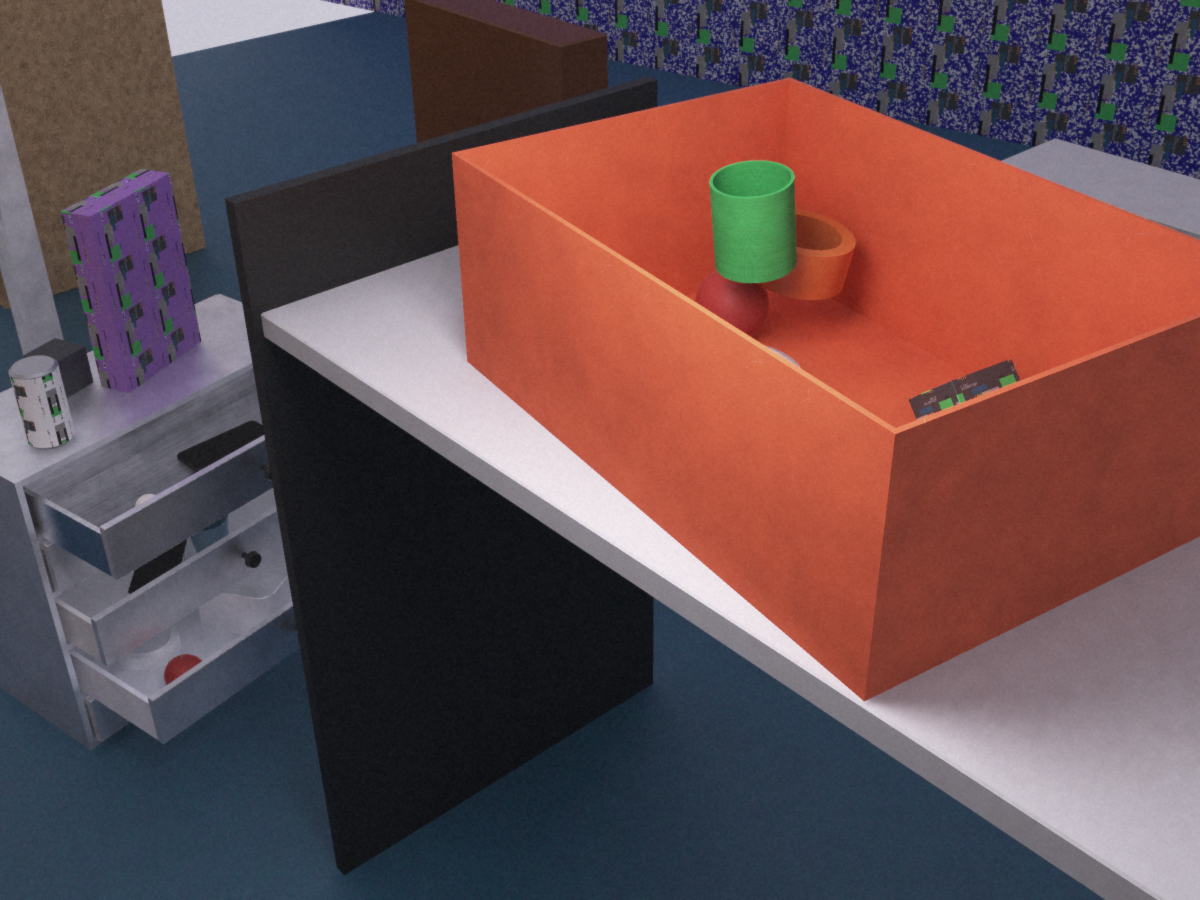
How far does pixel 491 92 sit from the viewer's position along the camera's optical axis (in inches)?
110.46

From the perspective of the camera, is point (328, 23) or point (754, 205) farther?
point (328, 23)

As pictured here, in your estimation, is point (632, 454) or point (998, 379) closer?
point (632, 454)

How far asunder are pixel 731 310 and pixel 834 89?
3.622 metres

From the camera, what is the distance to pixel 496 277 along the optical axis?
1.287m

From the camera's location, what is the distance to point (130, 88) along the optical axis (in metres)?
3.513

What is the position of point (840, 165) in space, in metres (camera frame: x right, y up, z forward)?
(0.248, 0.293, 1.432)

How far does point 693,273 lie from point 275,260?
451 millimetres

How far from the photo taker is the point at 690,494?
1097mm

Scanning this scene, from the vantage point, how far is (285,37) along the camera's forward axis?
18.404 feet

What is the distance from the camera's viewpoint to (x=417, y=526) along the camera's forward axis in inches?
70.59

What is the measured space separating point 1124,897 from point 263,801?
151.6 centimetres

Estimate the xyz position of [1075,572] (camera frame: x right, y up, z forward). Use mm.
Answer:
(360, -93, 1052)

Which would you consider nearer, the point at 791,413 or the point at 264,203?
the point at 791,413

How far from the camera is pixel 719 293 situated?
1381 millimetres

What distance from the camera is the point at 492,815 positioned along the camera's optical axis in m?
2.062

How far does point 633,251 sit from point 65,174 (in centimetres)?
250.6
